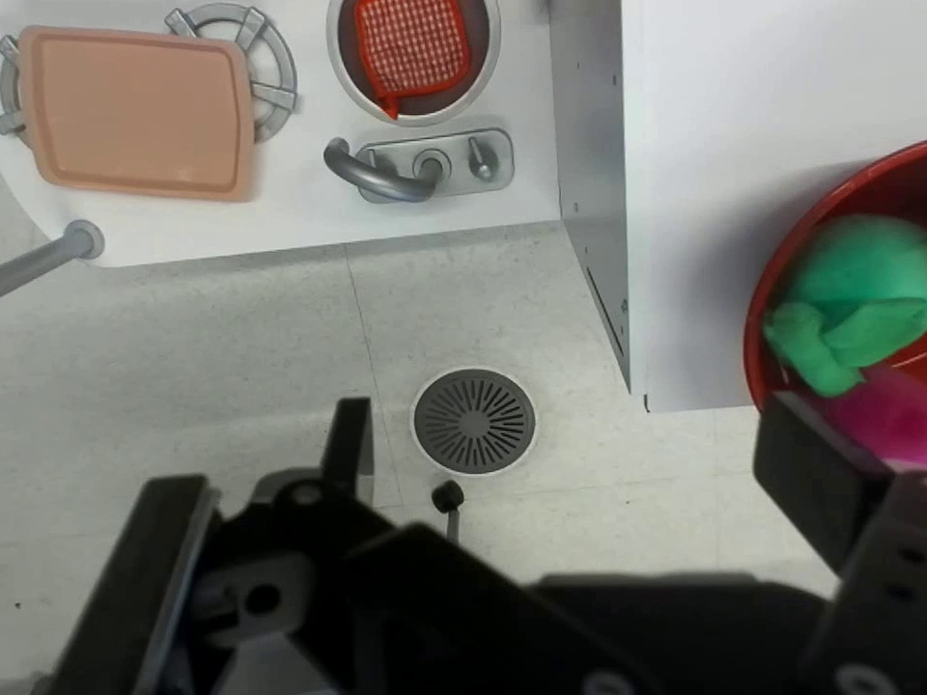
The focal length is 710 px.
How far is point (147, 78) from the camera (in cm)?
66.3
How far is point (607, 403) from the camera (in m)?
1.316
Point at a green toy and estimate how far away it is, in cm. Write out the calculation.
Pixel: (868, 295)
Edge pixels: (789, 364), (924, 229)
Apparent span = sqrt((924 - 789)^2 + (364 - 229)^2) = 191 px
Physical span: about 7.7 cm
Distance from the camera = focal length * physical span / apparent span = 710 * 7.7 / 191 = 28.6 cm
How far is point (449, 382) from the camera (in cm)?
131.7
